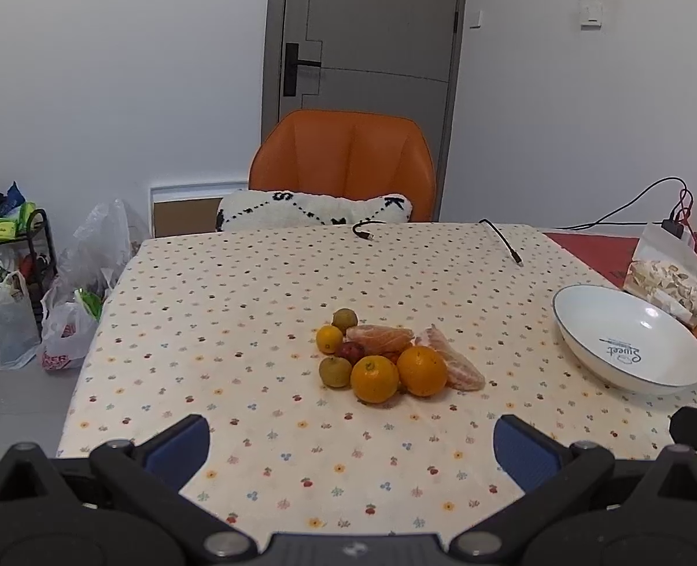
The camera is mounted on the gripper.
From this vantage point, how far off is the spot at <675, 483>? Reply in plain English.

About 68 mm.

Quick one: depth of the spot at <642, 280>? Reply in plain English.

It's roughly 557 mm from the lens.

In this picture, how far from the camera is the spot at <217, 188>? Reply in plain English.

It's 1770 mm away.

